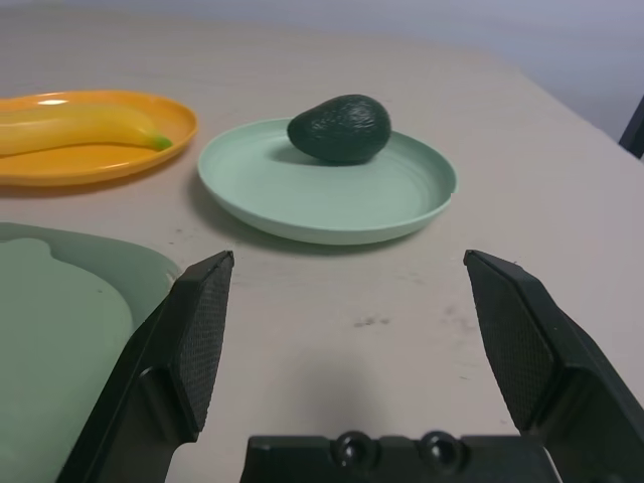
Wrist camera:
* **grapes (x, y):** not visible
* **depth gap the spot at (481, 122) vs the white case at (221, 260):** no white case in this image
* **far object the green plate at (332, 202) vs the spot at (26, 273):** the green plate at (332, 202)
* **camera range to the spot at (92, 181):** 0.27 meters
